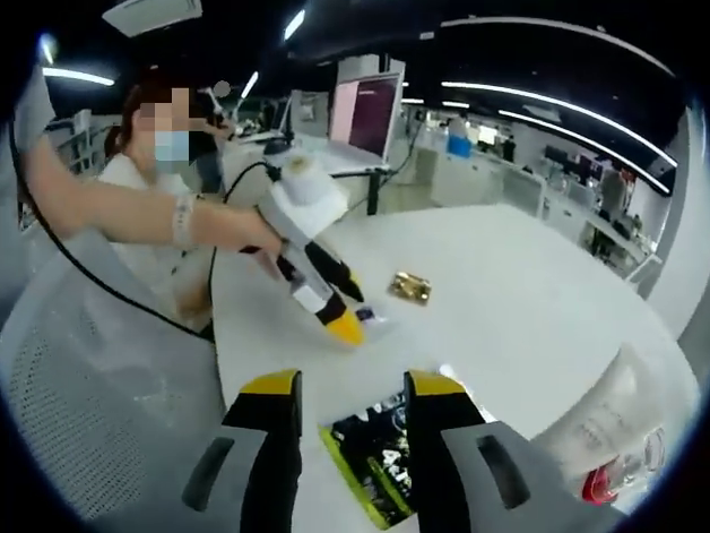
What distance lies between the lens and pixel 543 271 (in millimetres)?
465

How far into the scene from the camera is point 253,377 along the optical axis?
22.4 cm

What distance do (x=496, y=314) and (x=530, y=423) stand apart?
7.56 inches

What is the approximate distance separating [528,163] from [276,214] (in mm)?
5700

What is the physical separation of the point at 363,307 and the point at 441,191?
9.160ft

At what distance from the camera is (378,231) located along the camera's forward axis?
0.542 meters

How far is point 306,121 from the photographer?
165.66 inches

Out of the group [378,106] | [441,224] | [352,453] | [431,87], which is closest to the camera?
[352,453]

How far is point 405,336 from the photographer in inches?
11.50

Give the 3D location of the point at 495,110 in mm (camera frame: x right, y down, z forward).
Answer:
(3035, -3363, 3690)

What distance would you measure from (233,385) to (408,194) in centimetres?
344.7

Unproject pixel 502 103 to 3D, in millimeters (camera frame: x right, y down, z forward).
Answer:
(3133, -3456, 3484)

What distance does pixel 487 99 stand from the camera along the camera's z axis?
3611 millimetres

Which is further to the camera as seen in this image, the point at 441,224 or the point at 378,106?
the point at 441,224

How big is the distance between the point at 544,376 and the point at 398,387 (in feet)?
0.713

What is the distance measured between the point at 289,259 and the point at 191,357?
0.174 m

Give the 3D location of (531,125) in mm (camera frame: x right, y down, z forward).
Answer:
(3788, -3026, 3401)

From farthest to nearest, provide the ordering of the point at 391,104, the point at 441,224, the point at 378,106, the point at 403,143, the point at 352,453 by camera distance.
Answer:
the point at 403,143, the point at 441,224, the point at 378,106, the point at 391,104, the point at 352,453

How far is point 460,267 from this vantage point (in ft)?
1.449

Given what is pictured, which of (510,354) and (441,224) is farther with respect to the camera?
(441,224)

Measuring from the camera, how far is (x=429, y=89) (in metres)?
3.926

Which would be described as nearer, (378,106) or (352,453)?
(352,453)

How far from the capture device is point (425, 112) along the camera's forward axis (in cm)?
421.6
